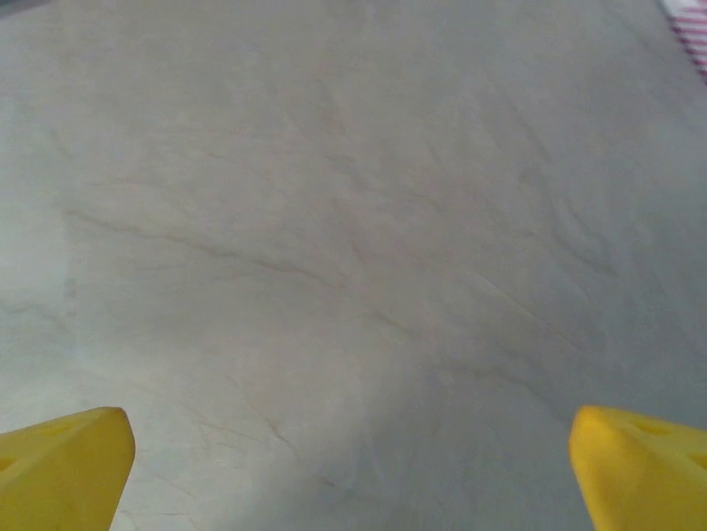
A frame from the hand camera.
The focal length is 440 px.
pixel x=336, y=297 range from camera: 238 millimeters
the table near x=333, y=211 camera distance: 246 millimeters
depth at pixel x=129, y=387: 195 millimeters
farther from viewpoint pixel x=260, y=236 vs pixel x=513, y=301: pixel x=513, y=301
